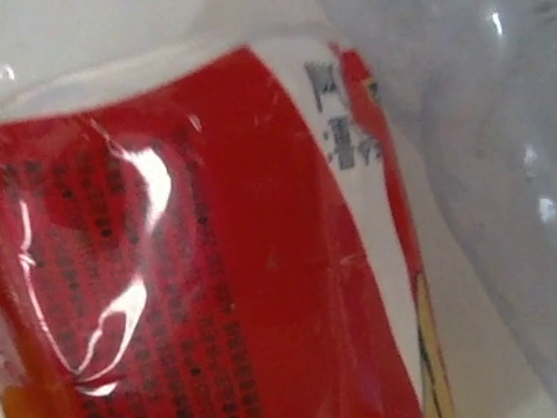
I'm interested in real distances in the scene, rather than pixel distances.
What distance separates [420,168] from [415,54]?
0.86 inches

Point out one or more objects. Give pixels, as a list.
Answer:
- red-labelled plastic bottle [209,345]

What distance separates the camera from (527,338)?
0.385 feet

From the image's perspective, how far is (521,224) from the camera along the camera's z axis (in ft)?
0.385

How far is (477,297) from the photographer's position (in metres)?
0.117

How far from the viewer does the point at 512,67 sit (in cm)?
11.7

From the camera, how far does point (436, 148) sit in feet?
0.381

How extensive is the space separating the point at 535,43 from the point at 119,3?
0.080 m

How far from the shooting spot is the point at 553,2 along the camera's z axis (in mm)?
117

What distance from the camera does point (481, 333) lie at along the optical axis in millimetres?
117

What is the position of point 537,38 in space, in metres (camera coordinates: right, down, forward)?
(0.049, -0.032, 0.117)

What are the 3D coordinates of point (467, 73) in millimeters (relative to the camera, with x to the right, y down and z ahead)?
(36, -26, 117)

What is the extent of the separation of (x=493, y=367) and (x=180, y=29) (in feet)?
0.299

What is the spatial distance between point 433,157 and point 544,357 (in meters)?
0.046

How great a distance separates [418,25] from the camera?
116mm
